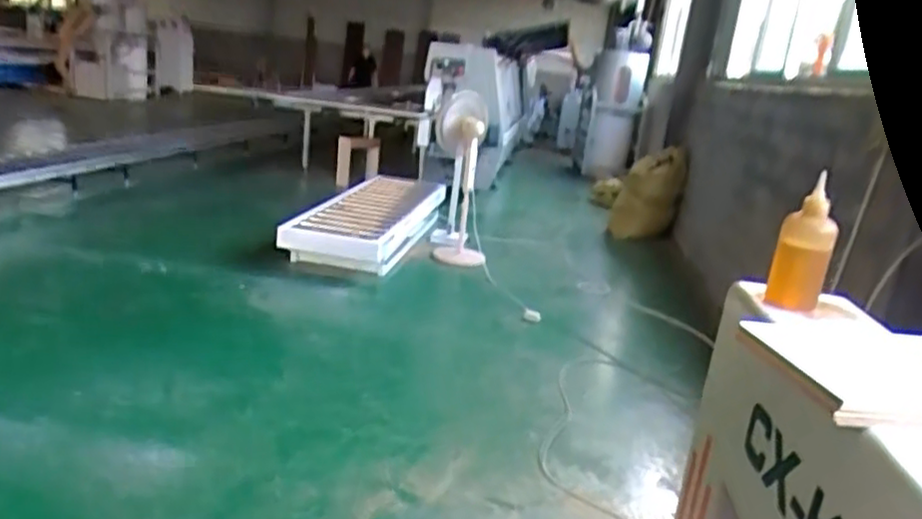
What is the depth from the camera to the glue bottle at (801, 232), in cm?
81.8
